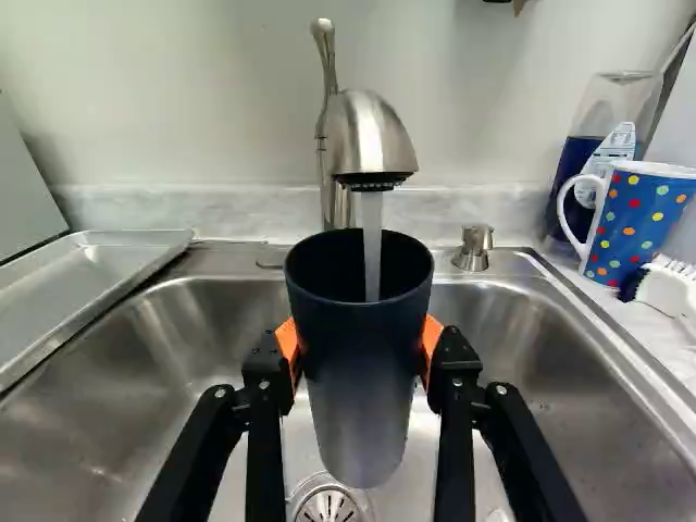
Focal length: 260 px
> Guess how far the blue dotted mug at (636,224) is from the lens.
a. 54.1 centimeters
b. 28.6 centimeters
b
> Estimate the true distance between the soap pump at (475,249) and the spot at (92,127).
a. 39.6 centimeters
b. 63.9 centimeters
b
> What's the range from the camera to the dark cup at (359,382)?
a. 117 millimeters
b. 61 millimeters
a
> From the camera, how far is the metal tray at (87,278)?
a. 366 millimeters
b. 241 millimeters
a
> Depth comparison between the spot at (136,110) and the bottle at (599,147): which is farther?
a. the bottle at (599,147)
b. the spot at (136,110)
b
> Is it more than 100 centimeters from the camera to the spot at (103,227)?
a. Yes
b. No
b
